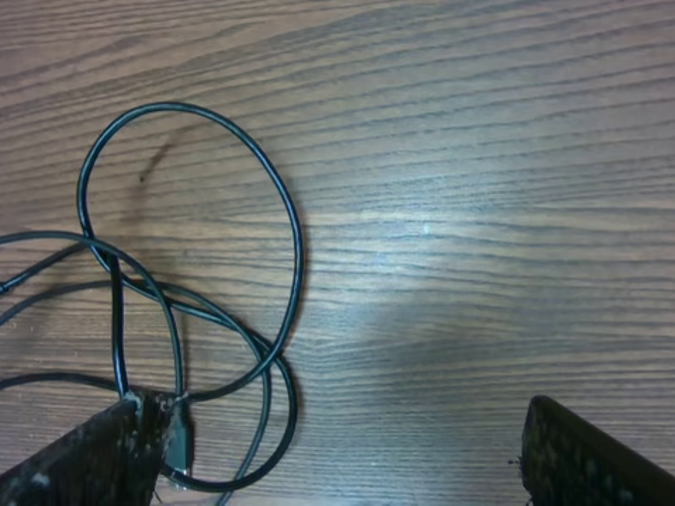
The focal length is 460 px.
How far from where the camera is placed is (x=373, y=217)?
259 mm

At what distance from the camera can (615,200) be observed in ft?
0.774

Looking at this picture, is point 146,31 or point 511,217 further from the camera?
point 146,31

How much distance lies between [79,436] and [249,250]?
0.201 meters

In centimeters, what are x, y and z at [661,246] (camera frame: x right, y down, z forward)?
(16.9, -0.3, 23.1)

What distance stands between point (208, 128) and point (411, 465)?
22.9cm

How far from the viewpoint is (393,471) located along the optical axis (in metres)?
0.251

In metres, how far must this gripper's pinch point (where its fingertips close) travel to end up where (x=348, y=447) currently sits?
0.178

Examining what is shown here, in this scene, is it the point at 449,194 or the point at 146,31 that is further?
the point at 146,31

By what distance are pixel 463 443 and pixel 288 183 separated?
0.175 meters

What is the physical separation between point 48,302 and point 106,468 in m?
0.264

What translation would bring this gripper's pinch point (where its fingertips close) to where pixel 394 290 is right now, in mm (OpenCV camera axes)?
(29, -14, 160)

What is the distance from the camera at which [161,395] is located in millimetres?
278

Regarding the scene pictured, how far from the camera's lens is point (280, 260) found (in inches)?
10.55

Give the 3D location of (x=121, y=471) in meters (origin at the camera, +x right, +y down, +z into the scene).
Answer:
(-0.038, 0.038, 0.081)

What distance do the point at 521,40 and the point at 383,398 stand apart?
213 mm

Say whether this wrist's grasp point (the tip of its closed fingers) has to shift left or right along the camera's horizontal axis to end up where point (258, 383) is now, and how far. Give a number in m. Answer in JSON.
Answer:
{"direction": "left", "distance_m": 0.049}

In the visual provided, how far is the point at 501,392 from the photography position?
9.54 inches

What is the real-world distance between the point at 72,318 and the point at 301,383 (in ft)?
0.503

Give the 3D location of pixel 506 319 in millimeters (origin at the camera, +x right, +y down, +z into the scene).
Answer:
(91, 36, 243)

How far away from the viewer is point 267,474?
0.265 meters

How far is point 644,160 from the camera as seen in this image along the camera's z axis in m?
0.234

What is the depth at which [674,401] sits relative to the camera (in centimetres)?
22.7

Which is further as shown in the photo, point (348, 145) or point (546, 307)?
point (348, 145)

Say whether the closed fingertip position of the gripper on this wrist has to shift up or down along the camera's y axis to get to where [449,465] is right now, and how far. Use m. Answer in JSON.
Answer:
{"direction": "down", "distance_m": 0.081}
